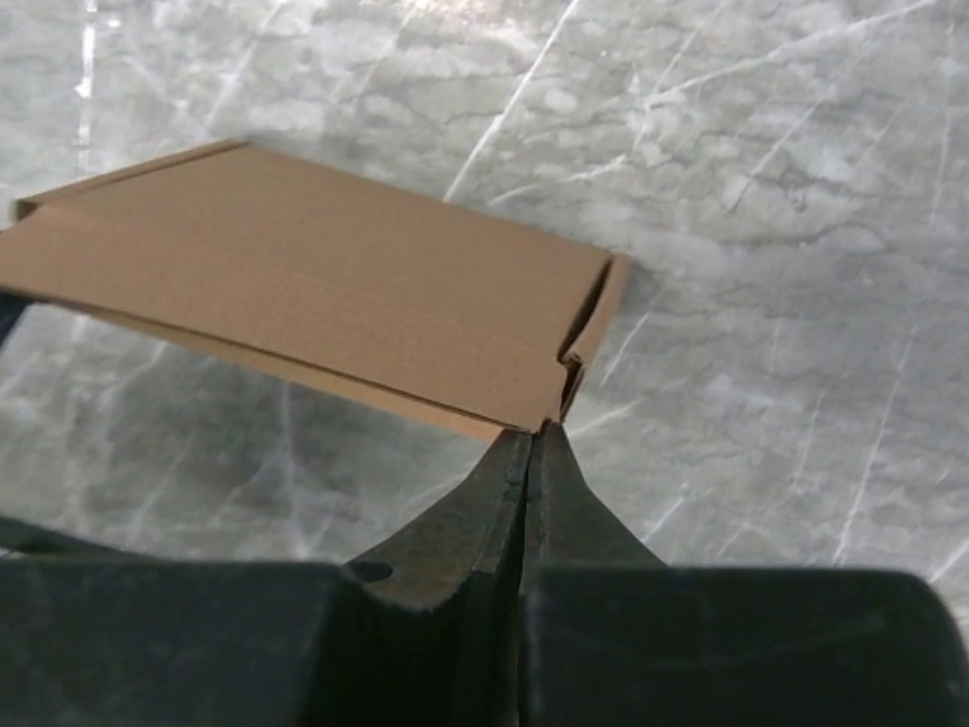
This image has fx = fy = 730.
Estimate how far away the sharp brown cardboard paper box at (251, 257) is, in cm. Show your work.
Physical size ≈ 13.2 cm
Edges: (43, 195), (591, 358)
Size in pixels = √((591 − 43)² + (358 − 195)²) = 572 px
Distance = focal length × physical size ÷ size in pixels = 730 × 13.2 ÷ 572 = 16.8 cm
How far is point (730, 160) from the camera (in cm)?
22.8
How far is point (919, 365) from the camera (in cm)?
24.0
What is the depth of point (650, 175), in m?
0.231
